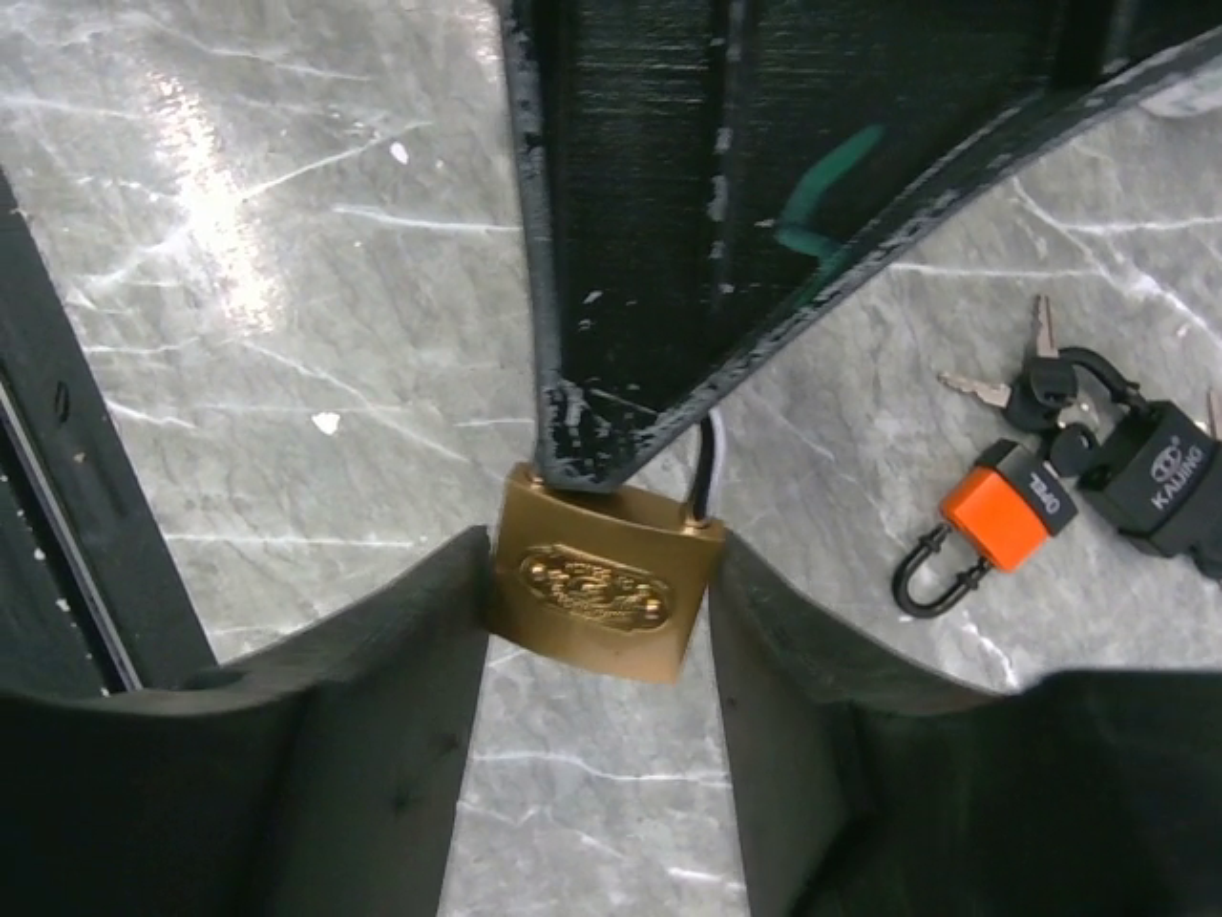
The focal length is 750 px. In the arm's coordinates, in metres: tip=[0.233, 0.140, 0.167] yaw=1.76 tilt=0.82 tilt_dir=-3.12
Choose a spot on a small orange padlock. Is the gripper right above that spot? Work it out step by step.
Small orange padlock: at (997, 512)
Where the gripper would land: (598, 547)
Gap right in the image ≈ 0.189 m
Gap up in the image ≈ -0.020 m (measured parallel to the ground, though from here the point appears above the landing spot)
Image right, in the arm's axes = (cos(yaw), sin(yaw)) = (cos(1.76), sin(1.76)) = (-0.188, 0.982)
Image up, in the arm's axes = (-sin(yaw), cos(yaw)) = (-0.982, -0.188)
Move = gap right * image right + gap up * image up = 0.189 * (-0.188, 0.982) + (-0.020) * (-0.982, -0.188) = (-0.016, 0.189) m
New position = tip + move = (0.233, 0.140) + (-0.016, 0.189) = (0.217, 0.329) m
Length of the move = sqrt((-0.016)^2 + 0.189^2) = 0.190 m
Lined up (within 0.02 m)? 0.190 >= 0.02, so no
